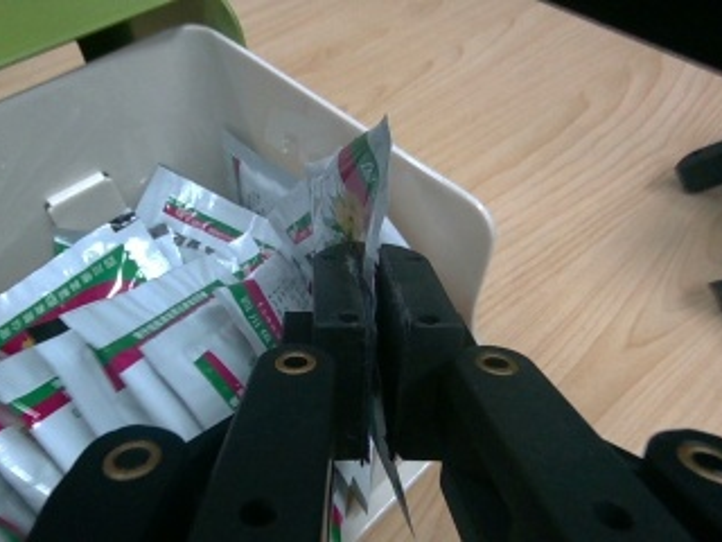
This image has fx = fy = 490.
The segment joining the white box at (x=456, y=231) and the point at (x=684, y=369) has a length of 6.1 inches.
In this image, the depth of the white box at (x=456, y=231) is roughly 5.3 inches.
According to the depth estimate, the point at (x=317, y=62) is 14.5 inches from the camera.
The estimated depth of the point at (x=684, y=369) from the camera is 8.8 inches.
